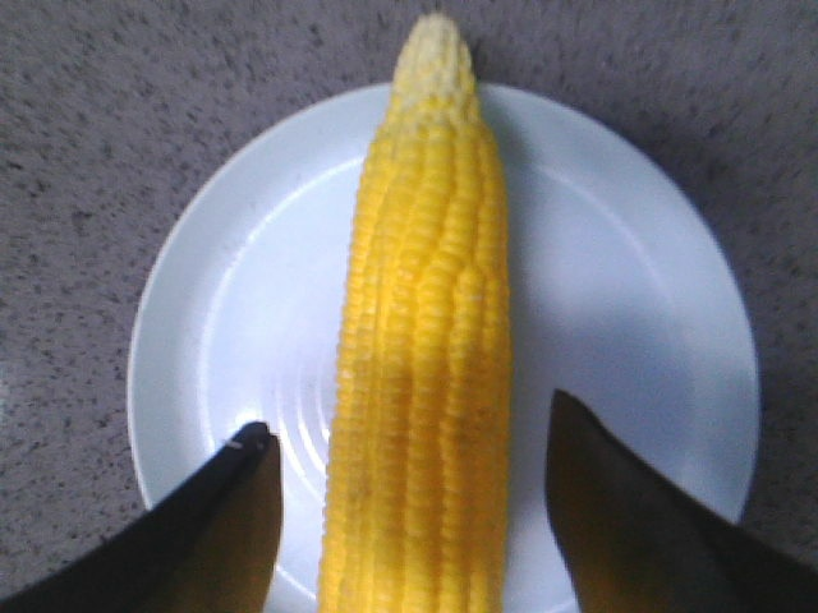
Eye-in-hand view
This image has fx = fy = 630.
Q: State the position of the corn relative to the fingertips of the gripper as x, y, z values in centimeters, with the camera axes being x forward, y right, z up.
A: (3.3, 0.0, -0.4)
